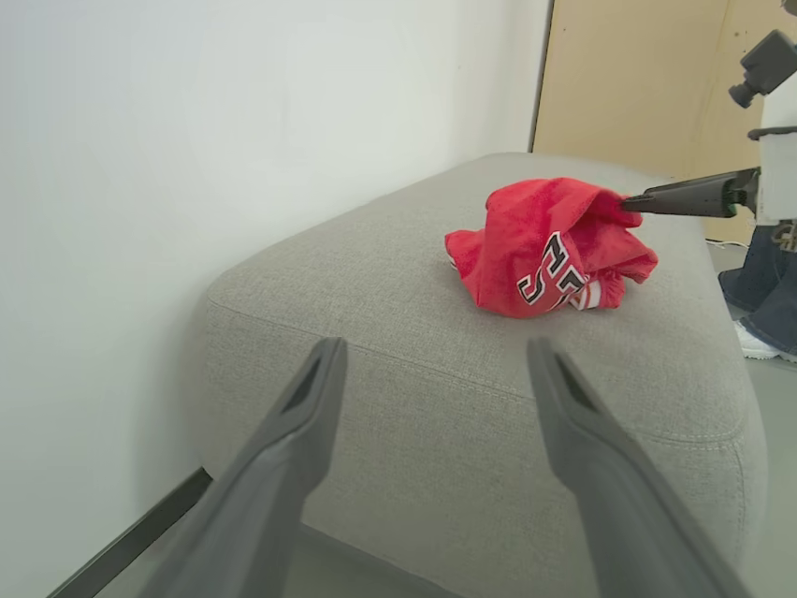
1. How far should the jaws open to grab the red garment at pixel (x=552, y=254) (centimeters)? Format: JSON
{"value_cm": 9.6}
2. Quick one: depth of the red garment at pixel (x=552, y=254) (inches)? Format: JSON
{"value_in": 12.7}
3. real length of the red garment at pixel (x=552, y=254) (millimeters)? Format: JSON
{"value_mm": 153}
